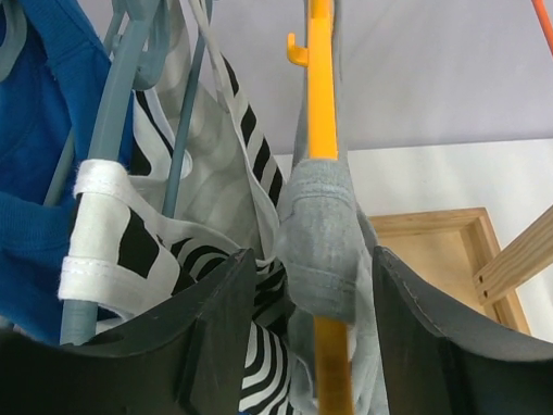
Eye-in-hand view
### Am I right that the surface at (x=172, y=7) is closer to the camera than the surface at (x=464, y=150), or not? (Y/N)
Y

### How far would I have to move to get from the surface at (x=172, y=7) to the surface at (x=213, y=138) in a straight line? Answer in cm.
10.6 centimeters

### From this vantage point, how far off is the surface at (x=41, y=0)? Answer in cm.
21.1 centimeters

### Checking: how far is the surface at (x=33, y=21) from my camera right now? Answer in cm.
21.1 centimeters

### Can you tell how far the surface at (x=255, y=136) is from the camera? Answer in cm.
32.5 centimeters

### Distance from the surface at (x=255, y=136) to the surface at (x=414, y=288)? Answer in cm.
24.1 centimeters

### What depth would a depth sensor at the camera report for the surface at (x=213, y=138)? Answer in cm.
31.1 centimeters

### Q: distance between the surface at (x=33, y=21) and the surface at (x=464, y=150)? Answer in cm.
72.3 centimeters

